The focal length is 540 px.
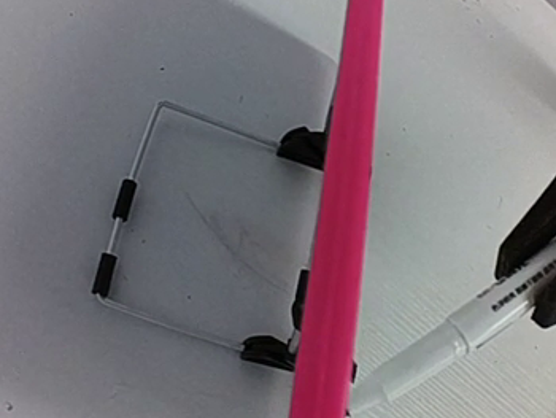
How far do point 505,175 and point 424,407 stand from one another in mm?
238

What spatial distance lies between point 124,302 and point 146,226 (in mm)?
54

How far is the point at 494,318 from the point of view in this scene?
0.365ft

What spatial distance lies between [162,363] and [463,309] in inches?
9.71

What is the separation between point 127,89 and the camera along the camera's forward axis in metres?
0.393

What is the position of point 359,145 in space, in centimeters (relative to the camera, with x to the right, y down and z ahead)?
(1.1, -0.9, 7.4)

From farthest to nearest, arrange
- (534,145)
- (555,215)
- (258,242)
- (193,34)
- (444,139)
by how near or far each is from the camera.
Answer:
(534,145)
(444,139)
(193,34)
(258,242)
(555,215)

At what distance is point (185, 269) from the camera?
1.152ft

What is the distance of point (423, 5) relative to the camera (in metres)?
0.550

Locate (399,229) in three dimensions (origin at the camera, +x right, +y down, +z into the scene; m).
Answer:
(0.095, 0.016, 0.415)

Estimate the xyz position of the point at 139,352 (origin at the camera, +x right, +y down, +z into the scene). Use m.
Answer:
(-0.086, 0.088, 0.320)

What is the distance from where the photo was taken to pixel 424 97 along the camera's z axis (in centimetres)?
48.7

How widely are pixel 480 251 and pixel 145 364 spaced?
0.928 ft

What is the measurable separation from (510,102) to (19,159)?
18.52 inches

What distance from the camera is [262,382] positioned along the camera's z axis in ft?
1.102

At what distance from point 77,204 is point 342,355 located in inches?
12.49

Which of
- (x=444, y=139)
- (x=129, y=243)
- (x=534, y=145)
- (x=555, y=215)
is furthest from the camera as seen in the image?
(x=534, y=145)

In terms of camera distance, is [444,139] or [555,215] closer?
[555,215]

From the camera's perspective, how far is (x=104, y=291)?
0.321 m

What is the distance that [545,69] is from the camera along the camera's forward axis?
0.582 m

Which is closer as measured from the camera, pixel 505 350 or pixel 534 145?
pixel 505 350

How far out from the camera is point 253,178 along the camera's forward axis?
39.4 centimetres

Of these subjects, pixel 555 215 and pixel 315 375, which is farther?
pixel 555 215
